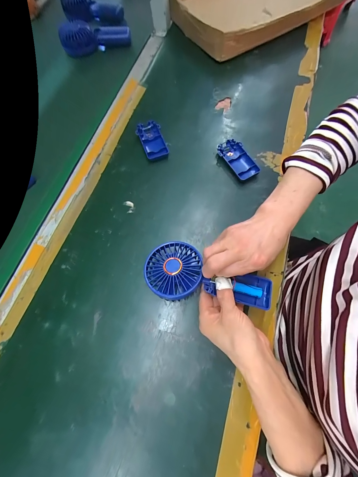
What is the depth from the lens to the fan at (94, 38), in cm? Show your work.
Edges: (59, 39), (130, 35)
True size across the view: about 19.4 cm
Size in the image = sqrt((130 - 59)^2 + (39 - 35)^2) = 71 px
Focal length: about 200 px
Distance = focal length * true size / size in the image = 200 * 19.4 / 71 = 54.6 cm
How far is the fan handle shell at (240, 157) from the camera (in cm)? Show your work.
Edges: (224, 142), (251, 177)
True size across the view: about 8.7 cm
Size in the image = sqrt((251 - 224)^2 + (177 - 142)^2) = 44 px
Distance = focal length * true size / size in the image = 200 * 8.7 / 44 = 39.5 cm
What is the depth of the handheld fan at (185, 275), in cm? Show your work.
Edges: (144, 268), (272, 282)
True size across the view: about 18.5 cm
Size in the image = sqrt((272 - 144)^2 + (282 - 268)^2) = 129 px
Distance = focal length * true size / size in the image = 200 * 18.5 / 129 = 28.7 cm
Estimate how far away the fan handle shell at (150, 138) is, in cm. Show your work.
Edges: (147, 122), (161, 159)
True size across the view: about 8.2 cm
Size in the image = sqrt((161 - 147)^2 + (159 - 122)^2) = 40 px
Distance = focal length * true size / size in the image = 200 * 8.2 / 40 = 41.0 cm
